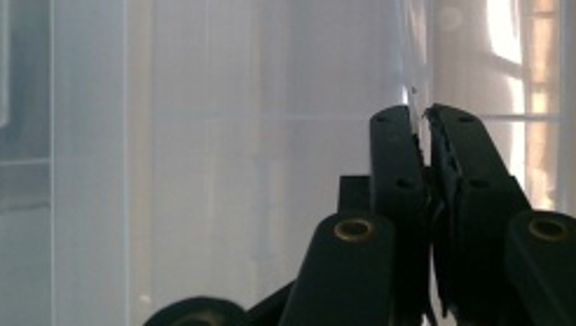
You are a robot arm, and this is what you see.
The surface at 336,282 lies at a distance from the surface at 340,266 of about 0.3 centimetres.
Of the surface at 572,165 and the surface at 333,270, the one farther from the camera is the surface at 572,165.
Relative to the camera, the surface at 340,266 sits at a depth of 6.7 centimetres.
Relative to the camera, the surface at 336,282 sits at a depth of 6.4 centimetres.
